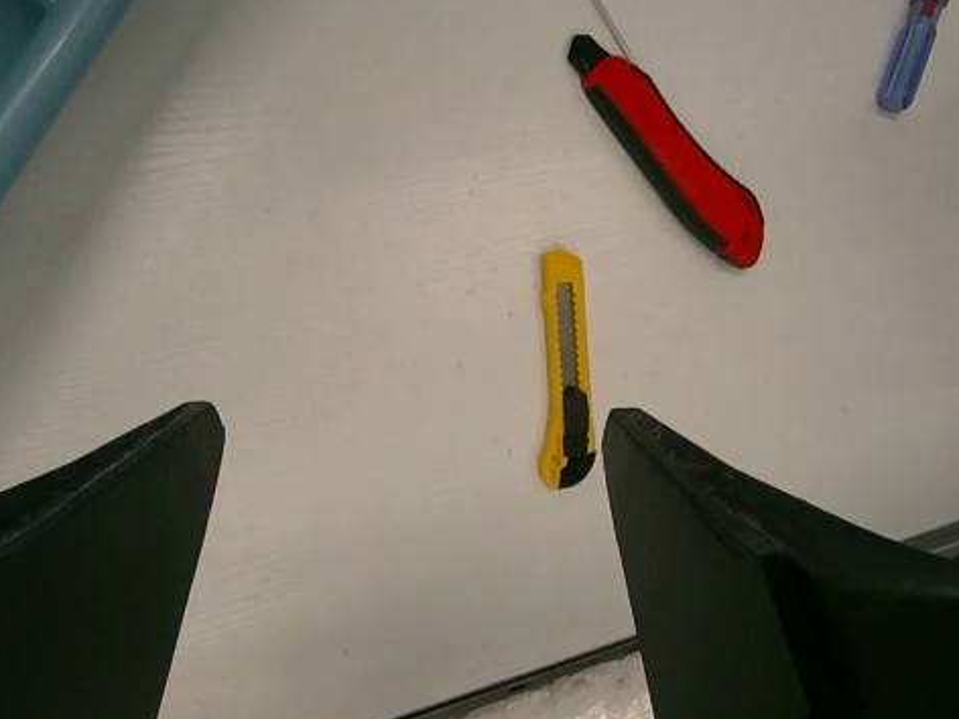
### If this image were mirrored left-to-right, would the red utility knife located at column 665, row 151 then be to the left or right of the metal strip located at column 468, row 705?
Left

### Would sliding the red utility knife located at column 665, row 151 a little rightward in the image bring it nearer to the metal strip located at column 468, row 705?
No

